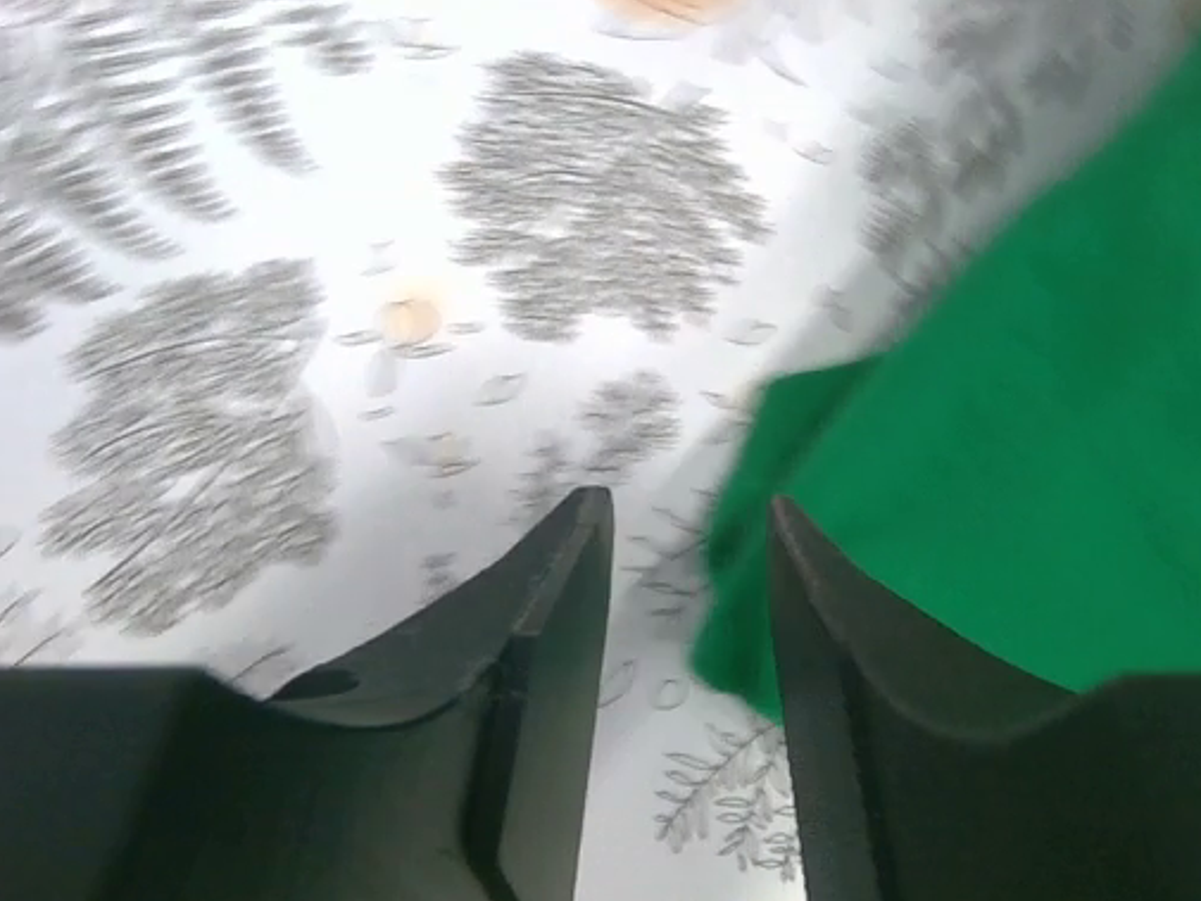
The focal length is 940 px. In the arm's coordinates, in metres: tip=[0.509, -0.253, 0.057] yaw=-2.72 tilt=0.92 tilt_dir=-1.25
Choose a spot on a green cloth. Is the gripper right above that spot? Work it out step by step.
Green cloth: pixel (1166, 443)
Where the gripper would land: (656, 494)
Offset right in the image ~ 0.098 m
Offset up in the image ~ 0.010 m
Image right, in the arm's axes = (cos(yaw), sin(yaw)) = (cos(-2.72), sin(-2.72)) = (-0.912, -0.409)
Image up, in the arm's axes = (-sin(yaw), cos(yaw)) = (0.409, -0.912)
Move = offset right * image right + offset up * image up = 0.098 * (-0.912, -0.409) + 0.010 * (0.409, -0.912) = (-0.085, -0.049) m
Target = tip + move = (0.509, -0.253) + (-0.085, -0.049) = (0.424, -0.302) m
Distance to move = sqrt((-0.085)**2 + (-0.049)**2) = 0.098 m
Lined up (within 0.02 m)? 0.098 >= 0.02, so no
